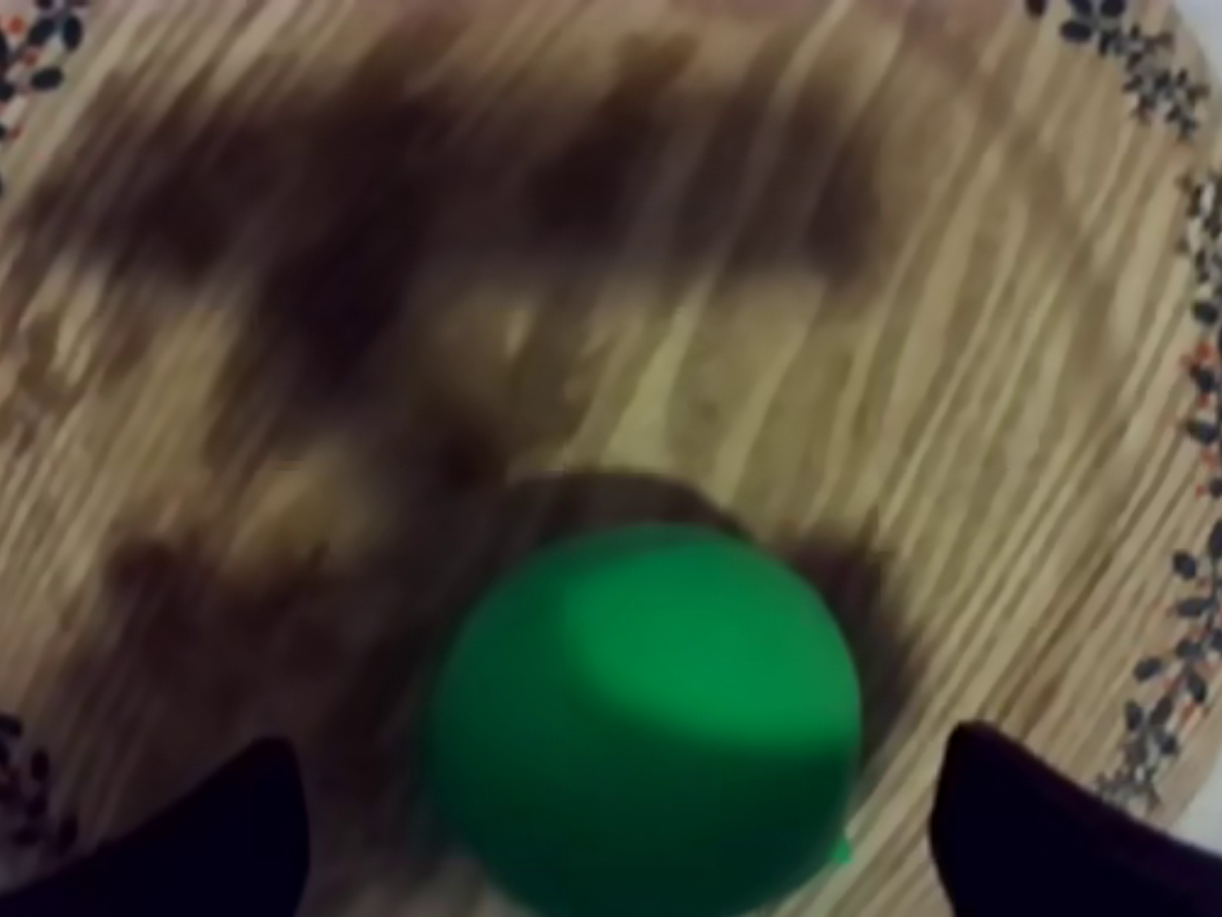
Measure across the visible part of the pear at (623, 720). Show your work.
Physical span ≈ 6.9 cm
Edges: (425, 720), (859, 720)
Apparent span = 859 - 425 = 434 px
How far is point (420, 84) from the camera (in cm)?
16.4
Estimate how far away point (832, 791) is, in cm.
14.0
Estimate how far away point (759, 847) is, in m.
0.136
